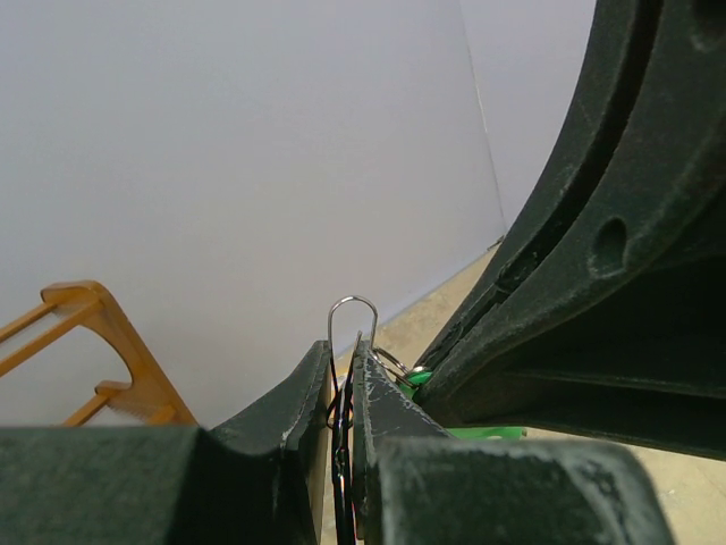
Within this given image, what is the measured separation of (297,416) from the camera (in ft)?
0.27

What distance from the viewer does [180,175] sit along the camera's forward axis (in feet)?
1.89

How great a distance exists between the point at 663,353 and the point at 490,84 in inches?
31.67

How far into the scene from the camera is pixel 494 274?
103mm

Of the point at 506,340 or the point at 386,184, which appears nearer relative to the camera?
the point at 506,340

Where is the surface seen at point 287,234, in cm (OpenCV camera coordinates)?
(-12.3, -6.4, 67.2)

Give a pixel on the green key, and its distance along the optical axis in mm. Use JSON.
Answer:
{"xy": [419, 377], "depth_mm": 124}

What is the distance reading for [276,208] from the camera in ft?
2.14

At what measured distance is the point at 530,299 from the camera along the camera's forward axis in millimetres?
86

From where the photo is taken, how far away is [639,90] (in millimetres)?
68

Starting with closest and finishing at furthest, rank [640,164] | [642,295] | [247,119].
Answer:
[640,164] → [642,295] → [247,119]

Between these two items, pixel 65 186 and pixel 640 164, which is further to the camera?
pixel 65 186

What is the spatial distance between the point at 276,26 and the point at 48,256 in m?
0.41

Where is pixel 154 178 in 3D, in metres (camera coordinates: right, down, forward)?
(-0.273, -0.124, 0.559)

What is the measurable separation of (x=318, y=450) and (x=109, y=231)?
574mm

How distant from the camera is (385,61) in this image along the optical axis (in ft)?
2.30

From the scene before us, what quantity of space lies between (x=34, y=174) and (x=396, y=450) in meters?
0.61

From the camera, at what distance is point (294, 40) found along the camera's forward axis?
61.5 centimetres

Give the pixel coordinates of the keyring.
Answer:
(353,317)
